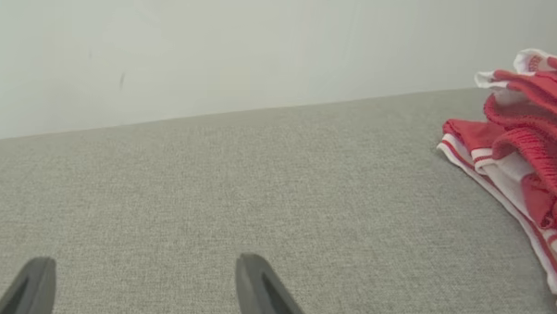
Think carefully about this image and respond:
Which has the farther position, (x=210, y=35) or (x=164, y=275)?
(x=210, y=35)

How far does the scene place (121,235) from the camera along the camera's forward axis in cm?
25.2

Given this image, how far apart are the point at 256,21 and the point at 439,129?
0.271 meters

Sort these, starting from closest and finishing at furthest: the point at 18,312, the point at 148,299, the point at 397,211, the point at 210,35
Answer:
the point at 18,312, the point at 148,299, the point at 397,211, the point at 210,35

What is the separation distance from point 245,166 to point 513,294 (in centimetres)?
17.3

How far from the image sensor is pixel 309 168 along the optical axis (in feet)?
1.063

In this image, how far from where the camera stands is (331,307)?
21.2 centimetres

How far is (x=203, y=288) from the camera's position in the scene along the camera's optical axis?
0.714 ft

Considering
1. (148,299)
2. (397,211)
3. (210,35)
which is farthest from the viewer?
(210,35)

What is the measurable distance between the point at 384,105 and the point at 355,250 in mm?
229

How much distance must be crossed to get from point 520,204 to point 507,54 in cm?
39.7

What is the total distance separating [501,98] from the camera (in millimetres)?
304

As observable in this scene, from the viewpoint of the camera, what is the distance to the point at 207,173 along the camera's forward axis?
0.320 m

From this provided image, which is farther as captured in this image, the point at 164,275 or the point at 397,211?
the point at 397,211

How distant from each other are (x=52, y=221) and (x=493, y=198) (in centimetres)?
26.4

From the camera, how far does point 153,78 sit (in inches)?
22.75

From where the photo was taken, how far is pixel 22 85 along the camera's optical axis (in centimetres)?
55.5

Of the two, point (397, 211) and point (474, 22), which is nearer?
point (397, 211)

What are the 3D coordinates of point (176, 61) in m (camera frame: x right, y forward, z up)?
(-0.125, 0.574, 0.117)

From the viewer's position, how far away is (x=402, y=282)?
22.9 centimetres

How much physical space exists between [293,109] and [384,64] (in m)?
0.205

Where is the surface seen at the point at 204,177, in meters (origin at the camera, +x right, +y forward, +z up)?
(-0.050, 0.315, -0.012)

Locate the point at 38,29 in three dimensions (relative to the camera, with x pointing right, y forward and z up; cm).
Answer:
(-28.5, 53.4, 15.8)
